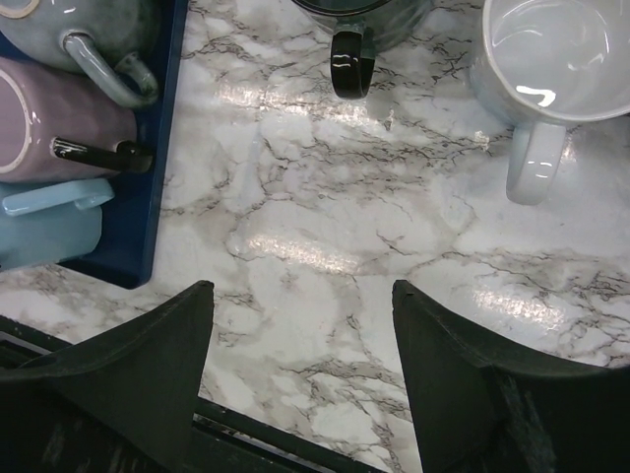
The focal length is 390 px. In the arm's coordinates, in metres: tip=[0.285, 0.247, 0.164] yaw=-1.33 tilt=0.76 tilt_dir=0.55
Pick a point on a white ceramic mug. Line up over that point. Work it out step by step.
White ceramic mug: at (549, 71)
Where the gripper would land: (365, 234)
Gap right in the image ≈ 0.116 m
Gap up in the image ≈ 0.106 m
Image right, in the arm's axes = (cos(yaw), sin(yaw)) = (cos(-1.33), sin(-1.33)) = (0.238, -0.971)
Image up, in the arm's axes = (-sin(yaw), cos(yaw)) = (0.971, 0.238)
Move = gap right * image right + gap up * image up = 0.116 * (0.238, -0.971) + 0.106 * (0.971, 0.238) = (0.131, -0.087) m
Goal = tip + move = (0.285, 0.247) + (0.131, -0.087) = (0.416, 0.160) m
Length of the move = sqrt(0.131^2 + (-0.087)^2) = 0.157 m
Lined up to begin with (within 0.02 m)? 0.157 >= 0.02, so no
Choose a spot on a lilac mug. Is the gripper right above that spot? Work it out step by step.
Lilac mug: at (64, 132)
Where the gripper would land: (365, 234)
Gap right in the image ≈ -0.196 m
Gap up in the image ≈ 0.076 m
Image right, in the arm's axes = (cos(yaw), sin(yaw)) = (cos(-1.33), sin(-1.33)) = (0.238, -0.971)
Image up, in the arm's axes = (-sin(yaw), cos(yaw)) = (0.971, 0.238)
Move = gap right * image right + gap up * image up = -0.196 * (0.238, -0.971) + 0.076 * (0.971, 0.238) = (0.027, 0.208) m
Goal = tip + move = (0.285, 0.247) + (0.027, 0.208) = (0.312, 0.455) m
Length of the move = sqrt(0.027^2 + 0.208^2) = 0.210 m
Lined up (within 0.02 m)? 0.210 >= 0.02, so no
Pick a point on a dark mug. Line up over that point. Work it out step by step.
Dark mug: at (364, 27)
Where the gripper would land: (365, 234)
Gap right in the image ≈ 0.011 m
Gap up in the image ≈ 0.118 m
Image right, in the arm's axes = (cos(yaw), sin(yaw)) = (cos(-1.33), sin(-1.33)) = (0.238, -0.971)
Image up, in the arm's axes = (-sin(yaw), cos(yaw)) = (0.971, 0.238)
Move = gap right * image right + gap up * image up = 0.011 * (0.238, -0.971) + 0.118 * (0.971, 0.238) = (0.117, 0.017) m
Goal = tip + move = (0.285, 0.247) + (0.117, 0.017) = (0.402, 0.264) m
Length of the move = sqrt(0.117^2 + 0.017^2) = 0.118 m
Lined up to begin with (within 0.02 m)? 0.118 >= 0.02, so no
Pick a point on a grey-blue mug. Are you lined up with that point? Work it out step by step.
Grey-blue mug: at (96, 38)
Where the gripper would land: (365, 234)
Gap right in the image ≈ -0.164 m
Gap up in the image ≈ 0.134 m
Image right, in the arm's axes = (cos(yaw), sin(yaw)) = (cos(-1.33), sin(-1.33)) = (0.238, -0.971)
Image up, in the arm's axes = (-sin(yaw), cos(yaw)) = (0.971, 0.238)
Move = gap right * image right + gap up * image up = -0.164 * (0.238, -0.971) + 0.134 * (0.971, 0.238) = (0.091, 0.191) m
Goal = tip + move = (0.285, 0.247) + (0.091, 0.191) = (0.376, 0.438) m
Length of the move = sqrt(0.091^2 + 0.191^2) = 0.212 m
Lined up (within 0.02 m)? 0.212 >= 0.02, so no
